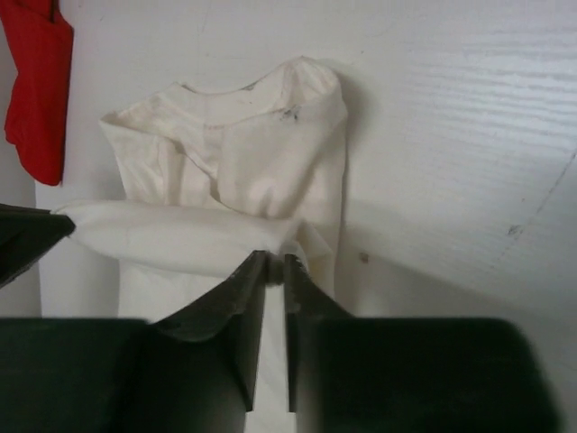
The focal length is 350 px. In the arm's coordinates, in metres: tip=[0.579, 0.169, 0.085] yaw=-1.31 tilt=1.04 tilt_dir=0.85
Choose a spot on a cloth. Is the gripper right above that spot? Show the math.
Cloth: pixel (233, 173)
Going straight down, the gripper lands at: (358, 244)
Gap right in the image: about -0.074 m
Gap up in the image: about 0.040 m
Image right, in the arm's axes = (cos(yaw), sin(yaw)) = (cos(-1.31), sin(-1.31)) = (0.258, -0.966)
Image up, in the arm's axes = (-sin(yaw), cos(yaw)) = (0.966, 0.258)
Move = gap right * image right + gap up * image up = -0.074 * (0.258, -0.966) + 0.040 * (0.966, 0.258) = (0.020, 0.082) m
Goal = tip + move = (0.579, 0.169) + (0.020, 0.082) = (0.599, 0.251) m
Distance to move = sqrt(0.020^2 + 0.082^2) = 0.084 m
Lined up (within 0.02 m)? 0.084 >= 0.02, so no
